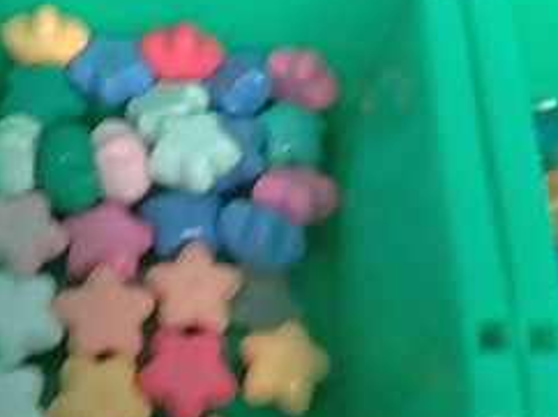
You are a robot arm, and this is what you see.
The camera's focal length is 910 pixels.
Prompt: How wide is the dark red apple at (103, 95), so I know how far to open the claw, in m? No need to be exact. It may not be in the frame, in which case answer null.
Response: null

